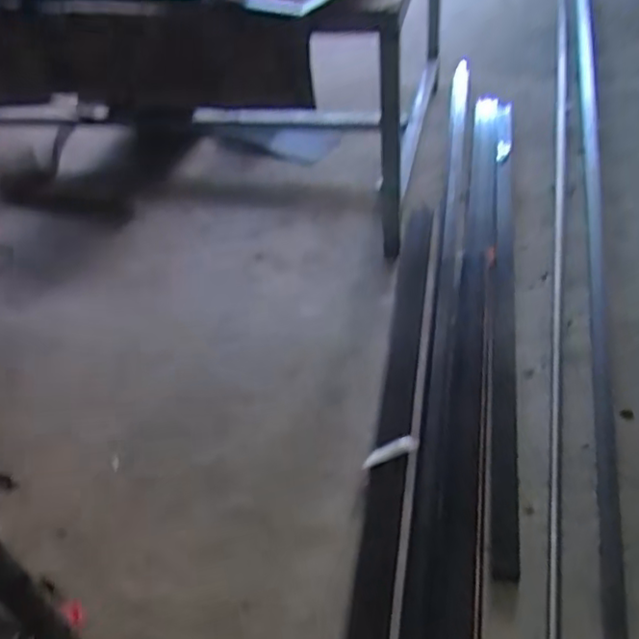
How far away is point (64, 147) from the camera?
2.658 metres

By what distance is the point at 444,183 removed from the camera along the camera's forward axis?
2.256 meters

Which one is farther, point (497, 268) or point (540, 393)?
point (497, 268)

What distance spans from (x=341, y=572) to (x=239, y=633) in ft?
0.735

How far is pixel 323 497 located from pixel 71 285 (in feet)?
3.871

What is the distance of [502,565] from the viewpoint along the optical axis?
1.276 metres

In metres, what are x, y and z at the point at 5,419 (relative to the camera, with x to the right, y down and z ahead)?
(-0.798, 0.253, 1.655)

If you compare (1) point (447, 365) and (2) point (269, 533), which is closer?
(2) point (269, 533)

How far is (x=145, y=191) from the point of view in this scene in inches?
106.56

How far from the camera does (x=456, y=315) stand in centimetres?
187.8

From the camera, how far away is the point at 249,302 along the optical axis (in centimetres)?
200.9

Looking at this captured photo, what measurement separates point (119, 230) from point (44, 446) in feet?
2.531

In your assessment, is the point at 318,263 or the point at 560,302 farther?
the point at 318,263

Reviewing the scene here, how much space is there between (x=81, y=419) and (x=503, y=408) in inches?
41.40

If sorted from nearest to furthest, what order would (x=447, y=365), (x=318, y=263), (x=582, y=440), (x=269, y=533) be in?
(x=269, y=533) < (x=582, y=440) < (x=447, y=365) < (x=318, y=263)

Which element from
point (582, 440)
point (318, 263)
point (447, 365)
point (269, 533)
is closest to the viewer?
point (269, 533)

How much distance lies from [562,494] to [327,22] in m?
1.205

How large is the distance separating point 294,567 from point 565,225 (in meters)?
1.426

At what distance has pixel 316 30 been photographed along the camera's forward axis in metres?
1.576

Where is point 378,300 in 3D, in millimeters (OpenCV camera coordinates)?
(173, -55, 1902)

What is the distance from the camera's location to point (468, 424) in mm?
1654

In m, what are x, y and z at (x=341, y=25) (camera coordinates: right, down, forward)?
(0.052, -0.704, 1.560)

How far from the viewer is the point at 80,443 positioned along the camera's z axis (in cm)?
162.2
